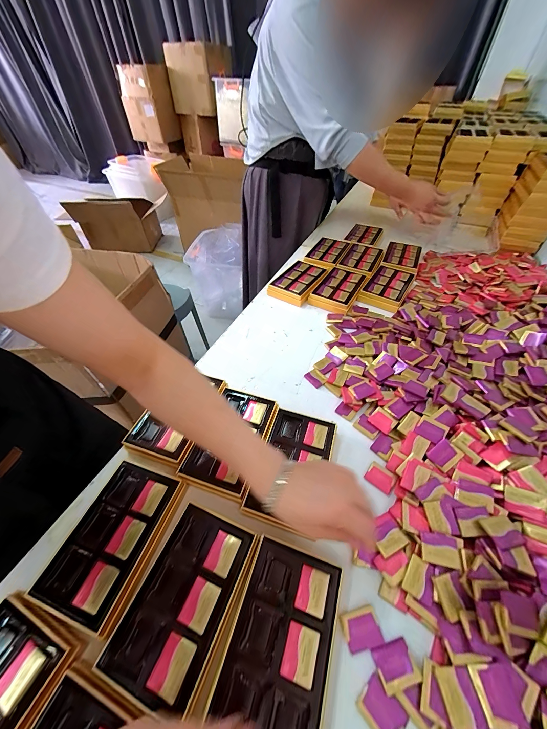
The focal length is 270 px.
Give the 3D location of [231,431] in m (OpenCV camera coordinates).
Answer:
(-0.047, 0.075, 0.297)

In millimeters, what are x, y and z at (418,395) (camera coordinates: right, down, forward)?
(251, 54, 459)

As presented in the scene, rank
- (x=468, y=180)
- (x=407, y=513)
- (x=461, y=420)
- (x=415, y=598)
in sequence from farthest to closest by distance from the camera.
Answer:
(x=468, y=180), (x=461, y=420), (x=407, y=513), (x=415, y=598)

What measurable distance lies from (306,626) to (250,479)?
16.1cm

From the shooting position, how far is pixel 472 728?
239 millimetres

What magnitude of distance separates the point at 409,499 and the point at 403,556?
2.78 inches

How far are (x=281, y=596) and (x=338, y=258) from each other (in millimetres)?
826

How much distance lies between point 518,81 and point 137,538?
305.3 cm

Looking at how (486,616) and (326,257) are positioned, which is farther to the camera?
(326,257)

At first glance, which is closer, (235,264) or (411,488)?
(411,488)

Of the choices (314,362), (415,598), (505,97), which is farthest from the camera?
(505,97)

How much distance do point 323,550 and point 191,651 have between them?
17.2 centimetres

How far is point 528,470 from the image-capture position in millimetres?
351

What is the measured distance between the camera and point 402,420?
0.443m

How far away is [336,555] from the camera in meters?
0.341

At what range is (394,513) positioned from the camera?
1.188ft

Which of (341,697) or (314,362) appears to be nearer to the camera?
(341,697)

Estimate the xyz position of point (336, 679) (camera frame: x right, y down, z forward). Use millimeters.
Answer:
(64, 321, 271)

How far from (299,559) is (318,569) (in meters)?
0.023

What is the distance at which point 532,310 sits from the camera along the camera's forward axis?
559 millimetres

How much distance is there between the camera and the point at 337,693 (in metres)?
0.264

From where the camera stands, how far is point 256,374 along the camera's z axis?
55.2 centimetres

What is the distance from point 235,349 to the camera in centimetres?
60.8
